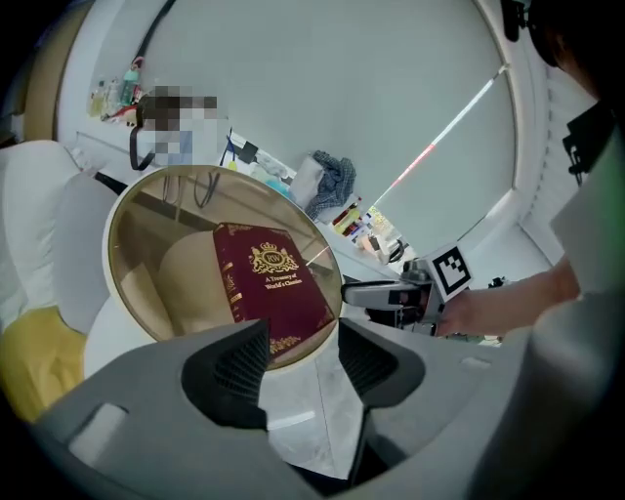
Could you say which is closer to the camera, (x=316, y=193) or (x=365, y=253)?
(x=316, y=193)

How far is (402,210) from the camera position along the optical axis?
1.08m

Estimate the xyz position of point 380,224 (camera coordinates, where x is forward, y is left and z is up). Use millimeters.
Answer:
(1144, -572, 193)

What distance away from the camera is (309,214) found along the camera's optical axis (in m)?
0.75

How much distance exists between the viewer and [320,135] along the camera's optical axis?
673 millimetres

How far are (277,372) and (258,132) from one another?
0.92 m

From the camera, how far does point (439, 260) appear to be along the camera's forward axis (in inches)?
6.57

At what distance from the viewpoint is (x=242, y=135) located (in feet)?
2.02

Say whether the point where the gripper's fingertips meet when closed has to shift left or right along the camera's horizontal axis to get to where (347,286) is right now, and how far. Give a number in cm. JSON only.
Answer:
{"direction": "right", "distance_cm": 4.7}

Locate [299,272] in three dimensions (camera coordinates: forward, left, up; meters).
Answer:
(0.273, 0.022, -0.048)

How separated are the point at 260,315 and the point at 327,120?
2.902 ft

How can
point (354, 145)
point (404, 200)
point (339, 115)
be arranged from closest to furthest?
point (339, 115)
point (354, 145)
point (404, 200)

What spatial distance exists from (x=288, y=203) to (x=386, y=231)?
96.6 centimetres

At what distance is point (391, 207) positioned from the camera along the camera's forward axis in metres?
1.05

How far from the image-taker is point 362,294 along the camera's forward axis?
0.20 metres

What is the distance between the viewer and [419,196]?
1.00m

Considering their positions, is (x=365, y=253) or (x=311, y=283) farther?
(x=365, y=253)

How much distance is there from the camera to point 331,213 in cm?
80.7

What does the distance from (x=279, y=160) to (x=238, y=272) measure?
2.464 ft

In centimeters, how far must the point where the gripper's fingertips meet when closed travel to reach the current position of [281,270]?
15.3

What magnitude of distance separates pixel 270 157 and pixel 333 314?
792 millimetres

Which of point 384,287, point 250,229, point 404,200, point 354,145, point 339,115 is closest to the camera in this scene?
point 384,287

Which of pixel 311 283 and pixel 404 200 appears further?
pixel 404 200

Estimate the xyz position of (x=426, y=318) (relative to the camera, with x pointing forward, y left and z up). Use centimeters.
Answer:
(16.3, -16.1, -10.0)

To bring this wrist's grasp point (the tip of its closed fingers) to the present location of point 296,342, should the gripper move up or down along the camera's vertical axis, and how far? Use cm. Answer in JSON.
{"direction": "down", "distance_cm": 7.8}

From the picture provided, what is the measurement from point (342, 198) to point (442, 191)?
3.483 ft

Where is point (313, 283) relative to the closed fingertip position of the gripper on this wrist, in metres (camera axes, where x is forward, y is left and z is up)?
(0.168, 0.002, -0.017)
